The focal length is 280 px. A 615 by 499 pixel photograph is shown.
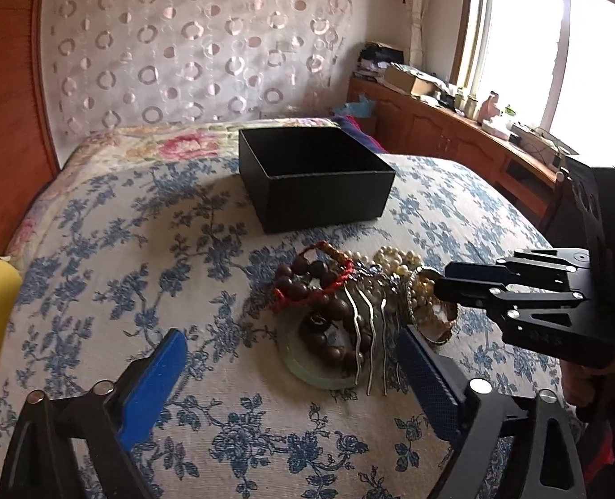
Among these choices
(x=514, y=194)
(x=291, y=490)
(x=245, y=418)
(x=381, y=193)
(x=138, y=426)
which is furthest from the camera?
(x=514, y=194)

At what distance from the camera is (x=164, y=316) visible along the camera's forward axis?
16.6 cm

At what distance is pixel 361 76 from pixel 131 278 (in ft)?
7.69

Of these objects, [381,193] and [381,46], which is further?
[381,46]

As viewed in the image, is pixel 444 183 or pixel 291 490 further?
pixel 444 183

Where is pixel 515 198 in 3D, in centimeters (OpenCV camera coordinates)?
(110.1, -27.2, 112.7)

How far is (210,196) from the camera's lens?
0.907 feet

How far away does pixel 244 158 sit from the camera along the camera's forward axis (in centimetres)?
27.7

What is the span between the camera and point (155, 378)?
2.94 inches

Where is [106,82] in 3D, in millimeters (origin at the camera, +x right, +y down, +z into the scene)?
(-1392, -1198, 1279)

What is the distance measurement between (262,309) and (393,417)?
113mm

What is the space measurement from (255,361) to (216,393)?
3.1 cm

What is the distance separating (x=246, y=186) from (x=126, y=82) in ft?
6.42

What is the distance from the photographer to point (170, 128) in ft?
3.84

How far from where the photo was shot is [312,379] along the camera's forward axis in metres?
0.15

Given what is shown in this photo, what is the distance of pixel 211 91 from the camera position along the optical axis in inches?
66.83

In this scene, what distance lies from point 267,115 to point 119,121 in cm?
116.7

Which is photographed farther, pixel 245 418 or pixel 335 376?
pixel 335 376

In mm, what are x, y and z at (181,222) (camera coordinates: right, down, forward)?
(-118, -26, 240)

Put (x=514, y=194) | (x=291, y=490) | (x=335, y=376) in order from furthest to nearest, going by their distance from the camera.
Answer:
(x=514, y=194), (x=335, y=376), (x=291, y=490)

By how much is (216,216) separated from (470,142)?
145.4cm

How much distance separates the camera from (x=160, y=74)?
1.45 metres

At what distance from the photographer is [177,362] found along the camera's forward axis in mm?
93
